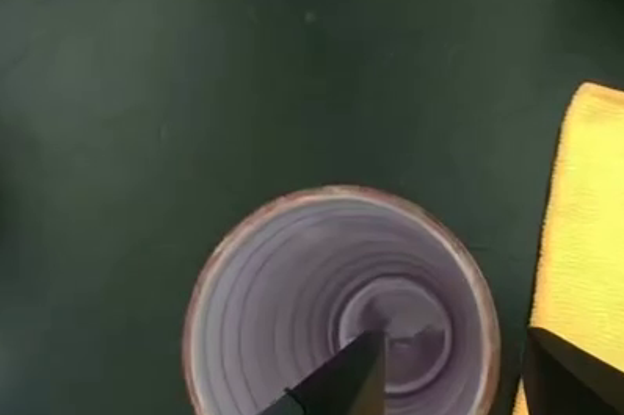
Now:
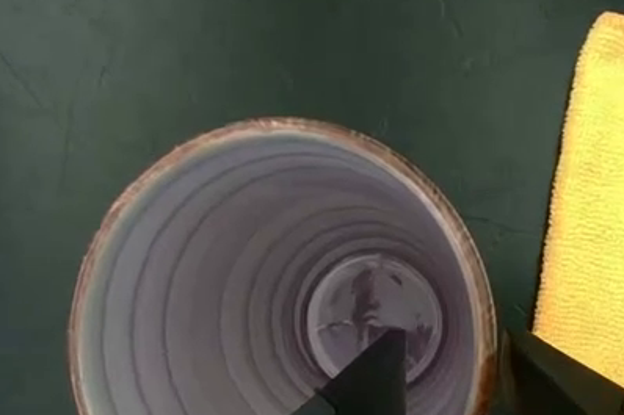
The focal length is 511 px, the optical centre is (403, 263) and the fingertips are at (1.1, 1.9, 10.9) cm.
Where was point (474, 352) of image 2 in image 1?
[481, 358]
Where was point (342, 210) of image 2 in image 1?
[371, 245]
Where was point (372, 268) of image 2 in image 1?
[394, 291]
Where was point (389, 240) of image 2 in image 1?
[408, 267]
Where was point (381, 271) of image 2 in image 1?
[401, 290]
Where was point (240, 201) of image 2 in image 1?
[300, 247]
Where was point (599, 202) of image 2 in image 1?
[581, 236]
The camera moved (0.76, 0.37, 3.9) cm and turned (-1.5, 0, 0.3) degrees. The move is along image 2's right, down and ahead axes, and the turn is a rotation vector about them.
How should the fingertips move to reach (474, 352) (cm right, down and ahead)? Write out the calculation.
Match in image 1: (481, 358)
Lens distortion: small
With the camera's turn undone = (481, 358) rotated by (1.5, 0, -0.3) degrees = (481, 344)
Disparity in y = 344 − 352 = -8 px, too small to triangulate
Depth ≈ 9.3 cm
Right of the camera = (x − centre x) × depth / focal length = (474 − 403) × 9.3 / 511 = 1.3 cm
Down from the camera = (y − centre y) × depth / focal length = (352 − 263) × 9.3 / 511 = 1.6 cm
From the fingertips = (right, down, depth) − fingertips = (1.3, 1.6, 9.3) − (1.1, 1.9, 10.9) = (0.2, -0.3, -1.6) cm
Is that point where the fingertips would close? yes
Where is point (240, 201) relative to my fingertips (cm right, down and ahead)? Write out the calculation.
Match in image 1: (300, 247)
Lens distortion: small
With the camera's turn undone = (300, 247) rotated by (1.5, 0, -0.3) degrees = (300, 234)
Disparity in x = 300 − 240 = 60 px
Pixels from centre = 300 − 403 = -103 px
Depth = (focal length × move right − pixels from centre × move ahead) / disparity = (511 × 0.76 − (-103) × 3.9) / 60 = (388.36 − (-401.7)) / 60 = 790.06 / 60 = 13.2 cm
Right of the camera = (x − centre x) × depth / focal length = (240 − 403) × 13.2 / 511 = -4.2 cm
Down from the camera = (y − centre y) × depth / focal length = (201 − 263) × 13.2 / 511 = -1.6 cm
From the fingertips = (right, down, depth) − fingertips = (-4.2, -1.6, 13.2) − (1.1, 1.9, 10.9) = (-5.3, -3.5, 2.3) cm
Is that point where the fingertips would close? no
